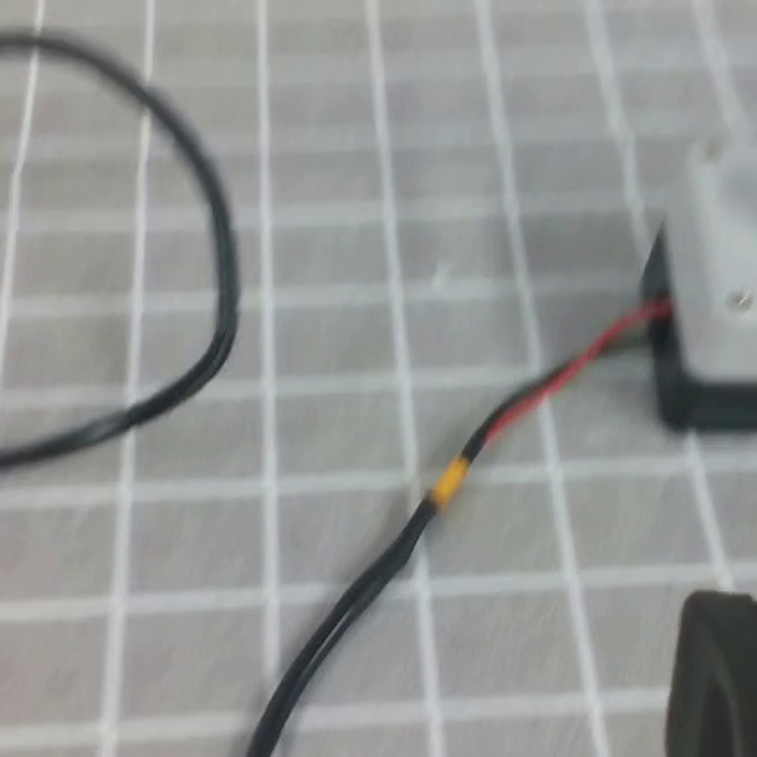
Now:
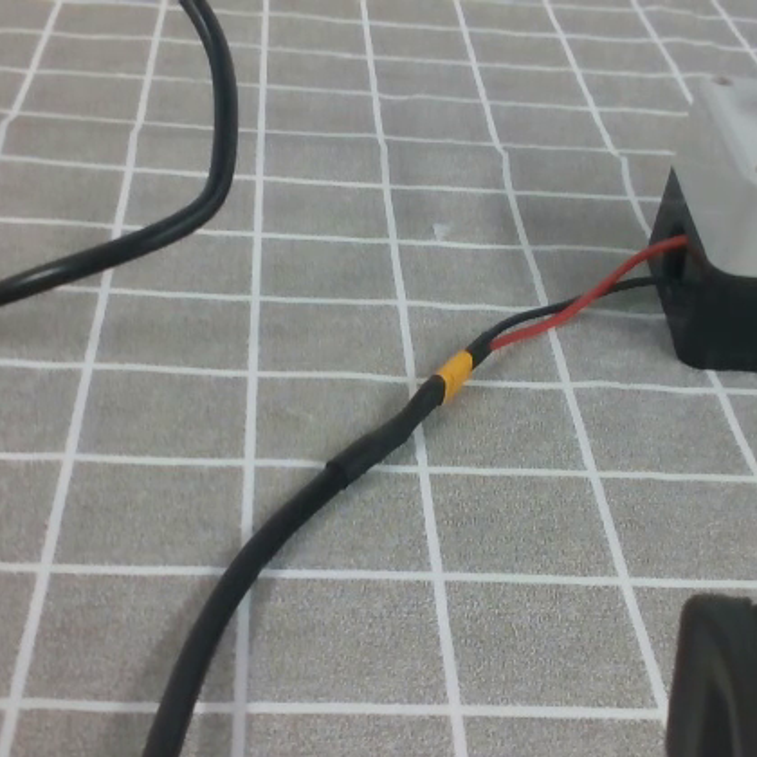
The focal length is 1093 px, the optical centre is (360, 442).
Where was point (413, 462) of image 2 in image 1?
[415, 577]
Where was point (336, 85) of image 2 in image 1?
[334, 67]
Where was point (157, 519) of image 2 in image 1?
[198, 665]
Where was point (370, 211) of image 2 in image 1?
[374, 255]
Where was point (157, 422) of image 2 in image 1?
[190, 554]
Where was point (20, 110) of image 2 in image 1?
[28, 153]
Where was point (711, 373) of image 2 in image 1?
[690, 438]
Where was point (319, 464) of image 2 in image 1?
[334, 589]
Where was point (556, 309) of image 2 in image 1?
[547, 380]
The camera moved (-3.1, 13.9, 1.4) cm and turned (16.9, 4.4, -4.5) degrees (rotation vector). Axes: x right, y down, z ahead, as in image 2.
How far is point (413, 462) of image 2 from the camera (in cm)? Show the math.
Same point in image 1: (415, 577)
Lens distortion: small
With the camera's turn undone = (415, 577) rotated by (-16.9, -4.4, 4.5) degrees = (306, 928)
Disparity in y = 928 - 462 = 466 px
Pixels from centre = 928 - 442 = 486 px
Depth = (focal length * move down - pixels from centre * move ahead) / disparity = (1093 * 13.9 - 486 * 1.4) / 466 = (15192.7 - 680.4) / 466 = 14512.3 / 466 = 31.1 cm
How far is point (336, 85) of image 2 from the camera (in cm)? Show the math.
Same point in image 1: (334, 67)
Lens distortion: small
With the camera's turn undone = (334, 67) rotated by (-16.9, -4.4, 4.5) degrees = (269, 398)
Disparity in y = 398 - 85 = 313 px
Pixels from centre = 398 - 442 = -44 px
Depth = (focal length * move down - pixels from centre * move ahead) / disparity = (1093 * 13.9 - (-44) * 1.4) / 313 = (15192.7 - (-61.6)) / 313 = 15254.3 / 313 = 48.7 cm
